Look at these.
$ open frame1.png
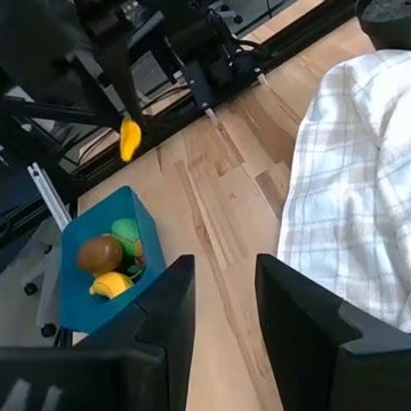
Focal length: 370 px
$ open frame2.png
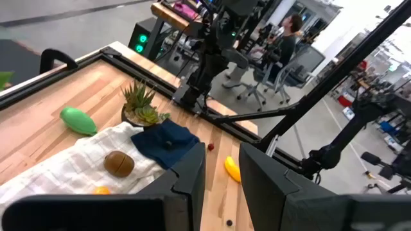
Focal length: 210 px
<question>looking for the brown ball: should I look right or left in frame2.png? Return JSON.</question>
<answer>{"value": "left"}</answer>
